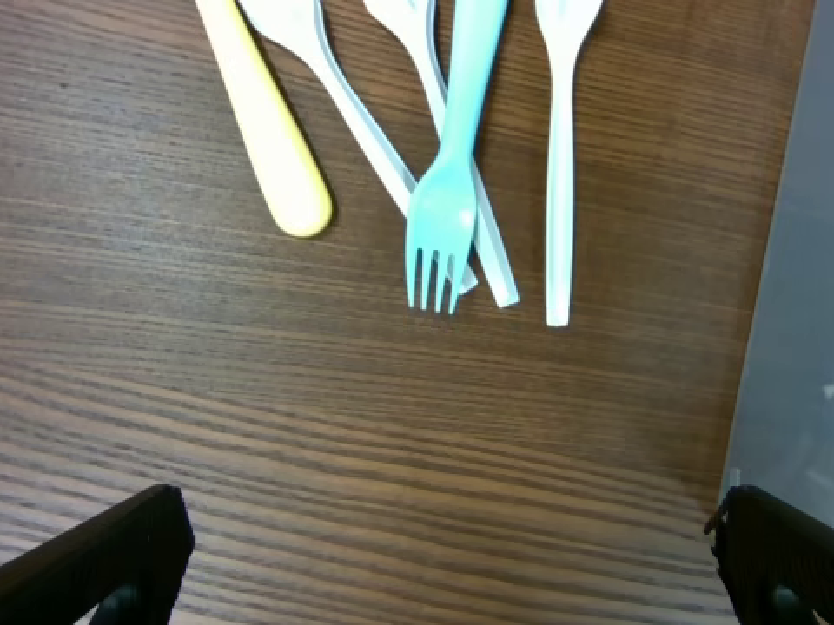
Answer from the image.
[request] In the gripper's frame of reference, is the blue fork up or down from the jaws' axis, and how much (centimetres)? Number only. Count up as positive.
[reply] 1.9
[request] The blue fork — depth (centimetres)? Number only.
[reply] 20.8
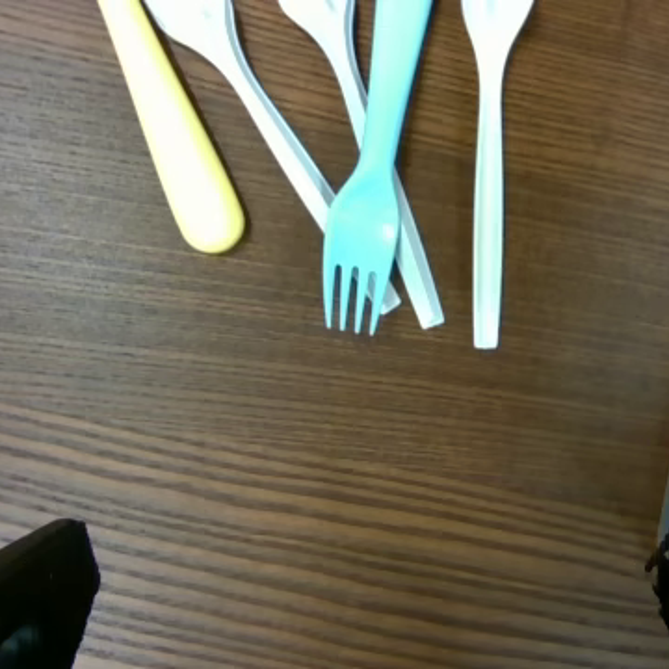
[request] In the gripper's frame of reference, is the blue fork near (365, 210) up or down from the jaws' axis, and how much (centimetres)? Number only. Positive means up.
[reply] 2.0
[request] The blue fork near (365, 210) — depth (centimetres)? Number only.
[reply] 20.6
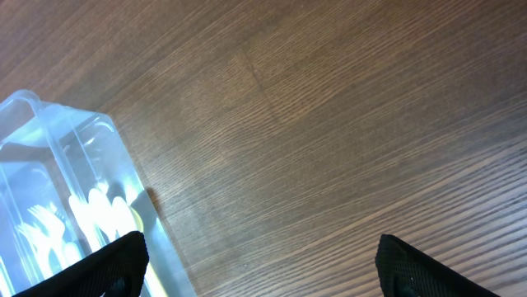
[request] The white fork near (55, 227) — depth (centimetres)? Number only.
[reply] 37.0
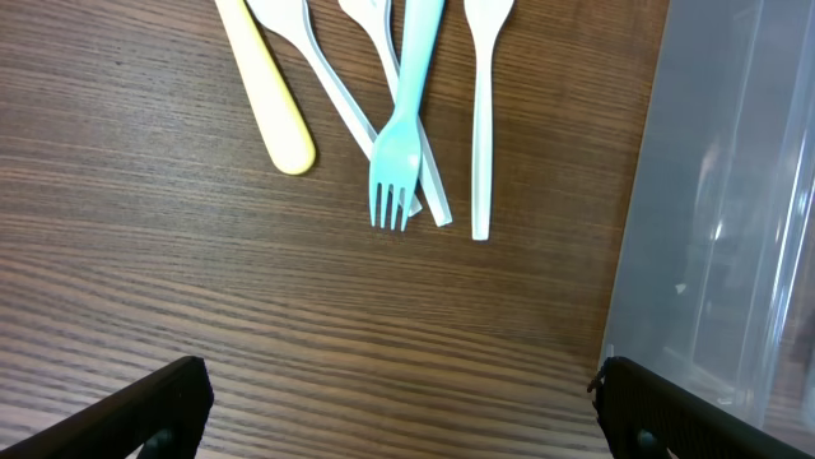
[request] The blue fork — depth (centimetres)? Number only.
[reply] 20.8
